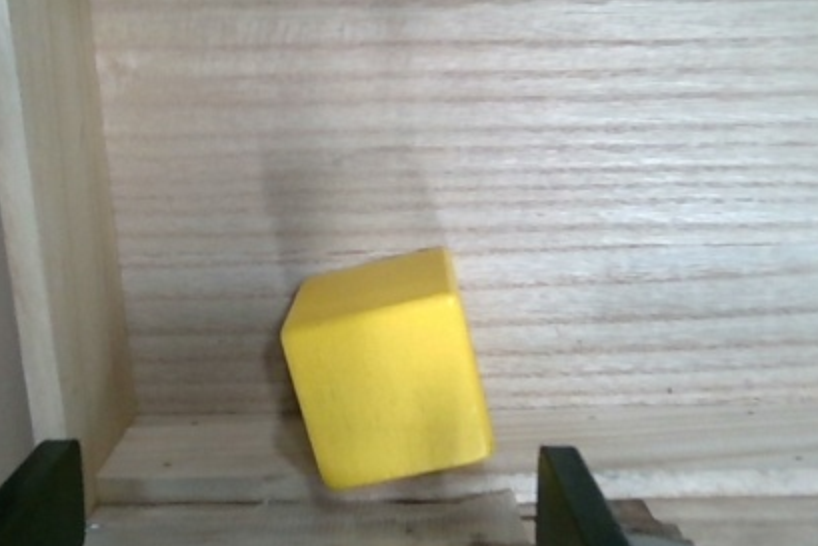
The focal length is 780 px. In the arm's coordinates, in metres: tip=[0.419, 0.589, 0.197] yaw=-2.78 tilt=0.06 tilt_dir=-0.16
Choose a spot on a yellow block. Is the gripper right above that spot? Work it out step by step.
Yellow block: at (379, 355)
Spot straight below the gripper: (335, 392)
Offset right in the image ≈ 0.012 m
Offset up in the image ≈ 0.011 m
Image right, in the arm's axes = (cos(yaw), sin(yaw)) = (cos(-2.78), sin(-2.78)) = (-0.935, -0.354)
Image up, in the arm's axes = (-sin(yaw), cos(yaw)) = (0.354, -0.935)
Move = offset right * image right + offset up * image up = 0.012 * (-0.935, -0.354) + 0.011 * (0.354, -0.935) = (-0.007, -0.015) m
Goal = tip + move = (0.419, 0.589) + (-0.007, -0.015) = (0.412, 0.574) m
Distance to move = sqrt((-0.007)^2 + (-0.015)^2) = 0.017 m
Lined up (within 0.02 m)? 0.017 < 0.02, so yes
